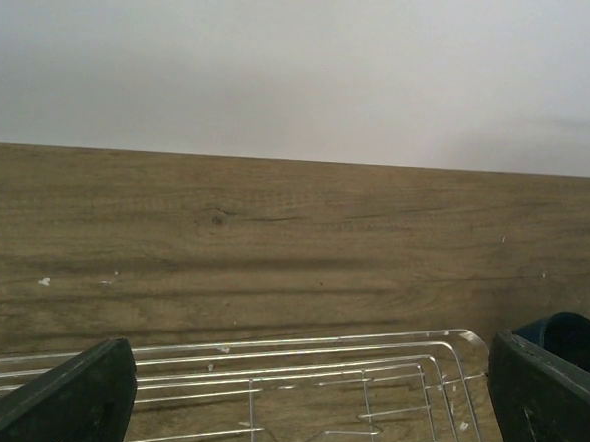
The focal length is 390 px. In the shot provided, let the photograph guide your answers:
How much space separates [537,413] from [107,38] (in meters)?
0.396

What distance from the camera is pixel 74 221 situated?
1.378ft

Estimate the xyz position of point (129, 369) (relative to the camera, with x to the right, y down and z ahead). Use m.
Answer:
(-0.040, 0.036, 0.095)

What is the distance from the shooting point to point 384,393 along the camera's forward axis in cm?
39.6

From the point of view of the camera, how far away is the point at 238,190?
0.478m

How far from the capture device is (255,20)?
33.8cm

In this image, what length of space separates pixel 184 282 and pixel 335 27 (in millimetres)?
291

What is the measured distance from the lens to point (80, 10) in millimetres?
320

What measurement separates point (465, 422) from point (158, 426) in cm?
30.3

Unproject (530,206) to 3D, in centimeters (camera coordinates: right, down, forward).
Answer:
(35.0, -2.1, 56.3)

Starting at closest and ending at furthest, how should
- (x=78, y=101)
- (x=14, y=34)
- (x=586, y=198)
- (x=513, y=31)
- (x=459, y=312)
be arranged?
1. (x=14, y=34)
2. (x=513, y=31)
3. (x=78, y=101)
4. (x=459, y=312)
5. (x=586, y=198)

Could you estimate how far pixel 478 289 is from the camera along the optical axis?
0.477 meters

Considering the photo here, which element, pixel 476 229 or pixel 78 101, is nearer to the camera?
pixel 78 101

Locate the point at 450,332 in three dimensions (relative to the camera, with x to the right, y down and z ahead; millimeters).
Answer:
(180, 129, 442)

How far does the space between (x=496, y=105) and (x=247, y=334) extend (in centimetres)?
39.1

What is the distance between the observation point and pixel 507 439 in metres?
0.084

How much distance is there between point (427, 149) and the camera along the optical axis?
0.525 meters

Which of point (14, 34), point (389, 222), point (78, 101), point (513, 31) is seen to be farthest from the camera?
point (389, 222)

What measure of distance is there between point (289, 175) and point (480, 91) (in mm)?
247

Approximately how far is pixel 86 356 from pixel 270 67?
35.3 centimetres

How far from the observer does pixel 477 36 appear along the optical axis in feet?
1.211

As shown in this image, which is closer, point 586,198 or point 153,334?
point 153,334

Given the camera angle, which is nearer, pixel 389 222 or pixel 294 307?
pixel 294 307
